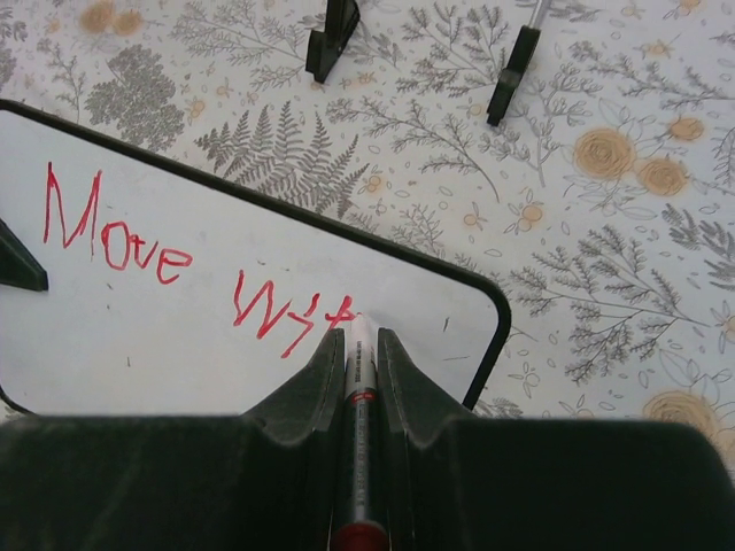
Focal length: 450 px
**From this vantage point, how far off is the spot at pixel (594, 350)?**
About 28.3 centimeters.

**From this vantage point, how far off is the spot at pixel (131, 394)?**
About 27.3 centimeters.

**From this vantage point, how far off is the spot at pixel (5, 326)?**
About 28.8 centimeters.

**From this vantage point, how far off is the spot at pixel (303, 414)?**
About 8.4 centimeters.

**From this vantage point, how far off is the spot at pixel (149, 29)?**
About 43.4 centimeters.

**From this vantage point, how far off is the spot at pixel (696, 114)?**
About 30.6 centimeters.

